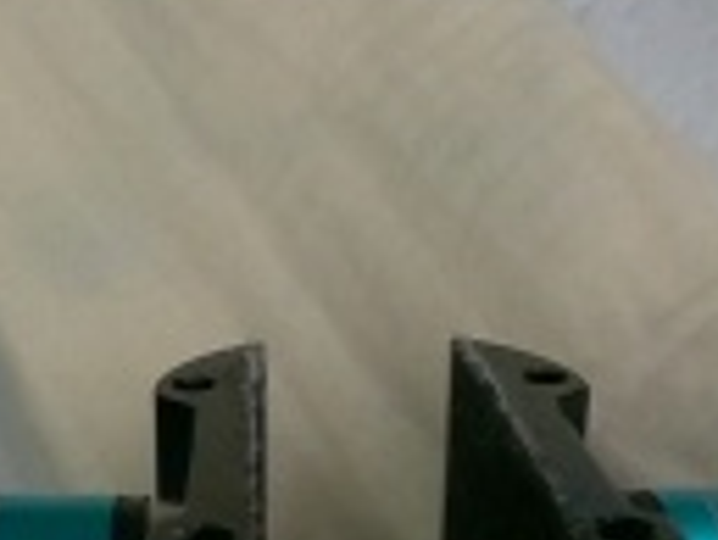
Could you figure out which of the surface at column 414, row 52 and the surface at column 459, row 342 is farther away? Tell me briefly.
The surface at column 414, row 52 is the more distant one.

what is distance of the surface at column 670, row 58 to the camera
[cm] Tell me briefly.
15.0 cm, roughly.

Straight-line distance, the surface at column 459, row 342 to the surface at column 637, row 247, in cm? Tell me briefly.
4.2 cm

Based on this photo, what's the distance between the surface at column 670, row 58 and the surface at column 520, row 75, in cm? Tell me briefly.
I'd say 1.8 cm.

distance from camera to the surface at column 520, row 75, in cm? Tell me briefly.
Depth: 14.9 cm.

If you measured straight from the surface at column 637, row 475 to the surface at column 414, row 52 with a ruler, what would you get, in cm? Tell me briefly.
Close to 6.8 cm.

